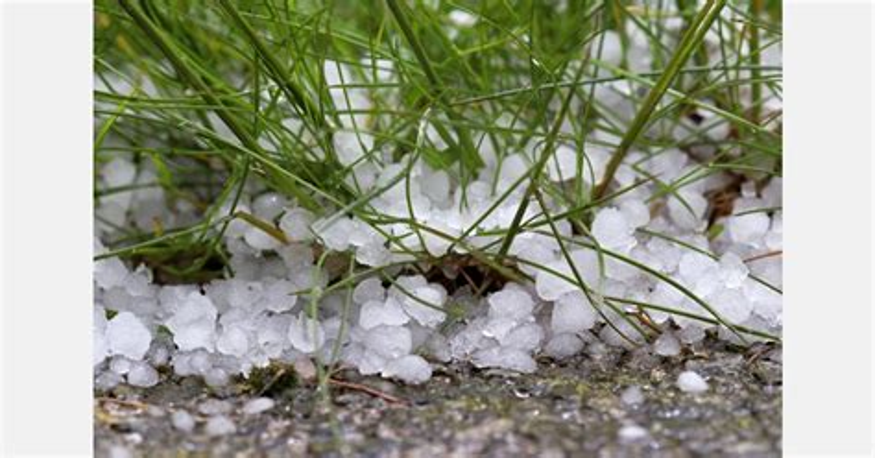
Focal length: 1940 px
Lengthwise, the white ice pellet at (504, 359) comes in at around 1.2 centimeters.
